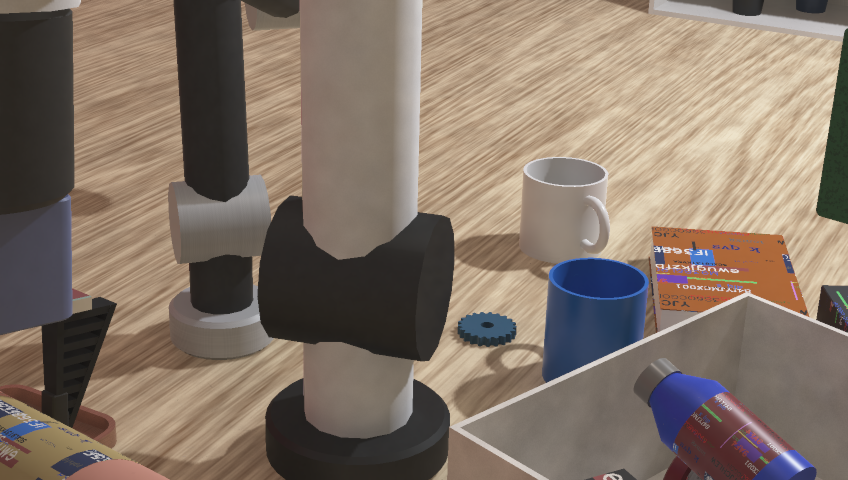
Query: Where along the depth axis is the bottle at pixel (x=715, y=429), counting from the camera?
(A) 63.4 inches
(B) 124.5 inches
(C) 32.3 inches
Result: (C) 32.3 inches
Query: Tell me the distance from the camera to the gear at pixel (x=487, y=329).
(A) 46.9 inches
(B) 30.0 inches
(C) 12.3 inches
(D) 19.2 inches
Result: (A) 46.9 inches
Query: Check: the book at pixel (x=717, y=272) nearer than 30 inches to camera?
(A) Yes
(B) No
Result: (B) No
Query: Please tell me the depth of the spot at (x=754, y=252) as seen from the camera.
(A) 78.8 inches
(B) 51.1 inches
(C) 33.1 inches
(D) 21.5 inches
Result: (B) 51.1 inches
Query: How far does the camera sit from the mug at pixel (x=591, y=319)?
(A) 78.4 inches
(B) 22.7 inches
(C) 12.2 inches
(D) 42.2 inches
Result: (D) 42.2 inches
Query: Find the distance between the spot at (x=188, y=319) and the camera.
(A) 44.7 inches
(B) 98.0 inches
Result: (A) 44.7 inches
